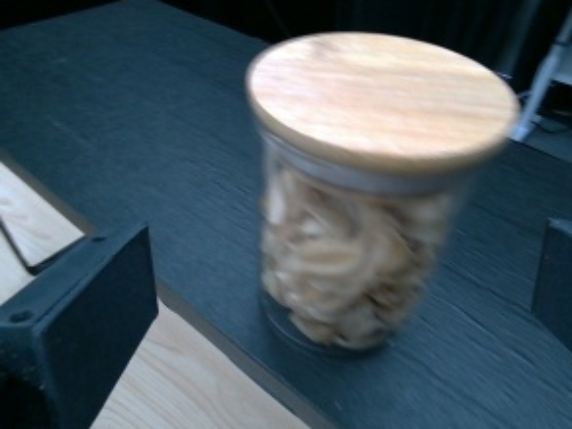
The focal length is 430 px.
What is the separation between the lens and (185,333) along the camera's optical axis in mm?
407

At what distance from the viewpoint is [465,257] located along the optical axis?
0.24m

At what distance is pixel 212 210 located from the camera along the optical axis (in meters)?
0.25

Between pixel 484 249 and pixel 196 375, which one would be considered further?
pixel 196 375

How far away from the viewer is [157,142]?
0.30 m

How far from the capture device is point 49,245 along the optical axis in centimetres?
45.6

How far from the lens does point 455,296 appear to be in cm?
21.7

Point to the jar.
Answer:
[361, 228]

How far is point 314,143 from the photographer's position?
0.13m

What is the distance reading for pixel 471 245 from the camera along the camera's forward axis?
0.24m

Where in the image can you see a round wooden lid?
(381, 93)

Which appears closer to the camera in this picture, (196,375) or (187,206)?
(187,206)

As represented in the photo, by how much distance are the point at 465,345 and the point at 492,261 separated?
2.38 inches

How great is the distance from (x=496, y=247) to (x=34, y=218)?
470 mm

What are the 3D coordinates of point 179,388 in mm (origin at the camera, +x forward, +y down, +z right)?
(371, 150, -91)

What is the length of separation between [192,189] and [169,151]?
4.3cm

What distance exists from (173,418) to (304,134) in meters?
0.31

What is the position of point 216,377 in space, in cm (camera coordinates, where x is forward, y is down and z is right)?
(38.0, 14.4, -6.1)
